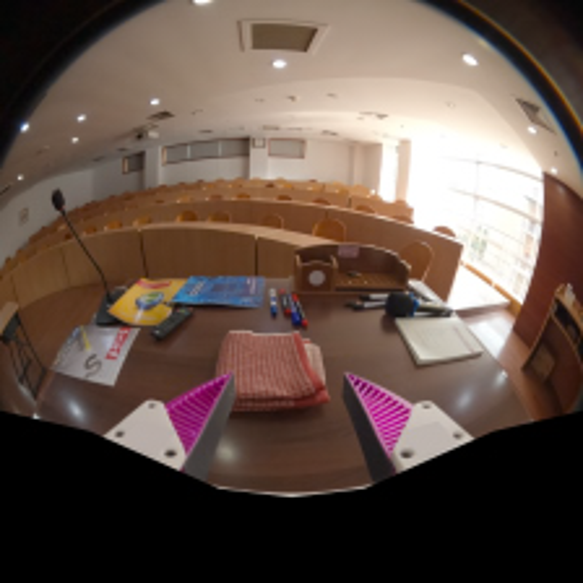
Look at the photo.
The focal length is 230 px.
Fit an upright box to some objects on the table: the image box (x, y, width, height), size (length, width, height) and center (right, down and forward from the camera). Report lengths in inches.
- red checkered cloth: [216, 331, 115, 80], [8.0, 7.2, 2.0], [-1.7, 5.7, 16.4] in

